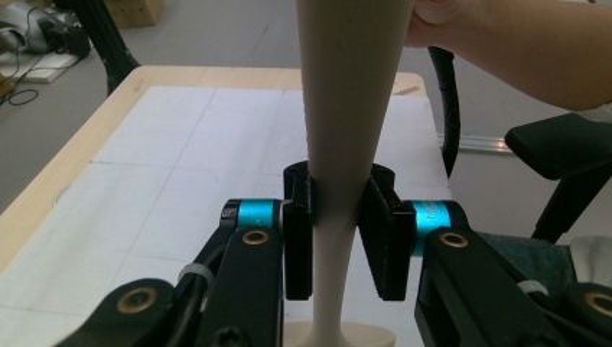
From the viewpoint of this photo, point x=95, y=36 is 1182 mm away.
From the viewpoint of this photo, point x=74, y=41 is 1909 mm away.
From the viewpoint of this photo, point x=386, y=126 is 483 mm away.
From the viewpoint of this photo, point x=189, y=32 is 2132 mm away.
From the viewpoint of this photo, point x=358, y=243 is 355 mm away.
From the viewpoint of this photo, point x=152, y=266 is 343 mm away.
